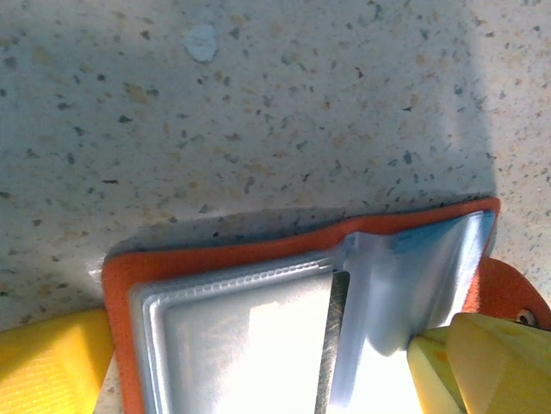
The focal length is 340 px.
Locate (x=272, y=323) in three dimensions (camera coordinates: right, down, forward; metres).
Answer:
(-0.001, 0.036, 0.105)

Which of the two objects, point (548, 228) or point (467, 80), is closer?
point (467, 80)

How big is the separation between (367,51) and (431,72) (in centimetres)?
2.5

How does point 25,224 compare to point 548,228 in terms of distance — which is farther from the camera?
point 548,228

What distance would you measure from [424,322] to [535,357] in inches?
3.15

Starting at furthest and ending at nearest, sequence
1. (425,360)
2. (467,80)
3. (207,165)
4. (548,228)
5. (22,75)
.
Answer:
(548,228), (425,360), (467,80), (207,165), (22,75)

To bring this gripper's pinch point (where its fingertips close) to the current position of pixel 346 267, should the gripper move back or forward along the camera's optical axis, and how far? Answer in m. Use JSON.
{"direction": "forward", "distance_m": 0.019}

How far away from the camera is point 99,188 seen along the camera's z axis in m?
0.079

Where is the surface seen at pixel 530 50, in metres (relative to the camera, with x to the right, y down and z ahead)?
(0.086, -0.052, 0.112)

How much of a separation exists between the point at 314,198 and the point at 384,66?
4.2 cm

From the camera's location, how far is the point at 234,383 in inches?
4.22

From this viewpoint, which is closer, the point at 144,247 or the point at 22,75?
the point at 22,75

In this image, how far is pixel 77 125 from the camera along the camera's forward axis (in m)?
0.072

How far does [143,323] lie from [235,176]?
0.045 m

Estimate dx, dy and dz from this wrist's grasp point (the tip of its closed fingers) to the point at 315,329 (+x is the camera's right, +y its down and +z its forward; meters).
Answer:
(0.013, 0.008, 0.023)

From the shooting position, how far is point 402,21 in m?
0.091

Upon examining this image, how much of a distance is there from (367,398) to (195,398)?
8.7 centimetres

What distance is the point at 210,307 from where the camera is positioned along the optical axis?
0.304 ft

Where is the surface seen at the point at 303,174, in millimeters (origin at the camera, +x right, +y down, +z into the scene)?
(8, -9, 98)

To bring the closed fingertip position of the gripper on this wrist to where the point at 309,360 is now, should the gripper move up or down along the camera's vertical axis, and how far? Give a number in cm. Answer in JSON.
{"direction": "down", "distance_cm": 2.1}

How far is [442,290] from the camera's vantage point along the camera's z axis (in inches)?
5.52

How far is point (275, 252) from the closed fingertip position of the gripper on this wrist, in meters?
0.022

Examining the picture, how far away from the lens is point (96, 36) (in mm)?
67

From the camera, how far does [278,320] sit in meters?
0.106

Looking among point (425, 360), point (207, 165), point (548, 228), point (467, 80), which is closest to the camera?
point (207, 165)

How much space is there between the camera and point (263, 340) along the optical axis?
0.106m

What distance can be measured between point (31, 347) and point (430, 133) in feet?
0.401
